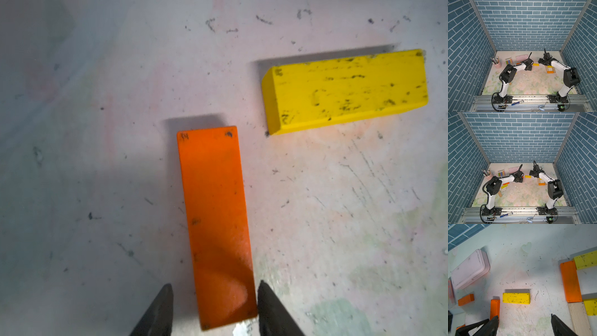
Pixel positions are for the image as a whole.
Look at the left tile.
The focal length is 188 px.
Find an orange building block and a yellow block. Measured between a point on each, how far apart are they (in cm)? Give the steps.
Orange building block: pixel (213, 217), depth ≈ 8.4 cm
Yellow block: pixel (344, 90), depth ≈ 9.4 cm
Difference across the image ≈ 8.8 cm
Depth difference = 9.4 − 8.4 = 1.0 cm
Distance = √(difference across the image² + depth difference²) = √(8.8² + 1.0²) = 8.9 cm
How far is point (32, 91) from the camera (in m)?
0.087
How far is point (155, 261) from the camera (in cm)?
9.6
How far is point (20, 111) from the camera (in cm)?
8.6
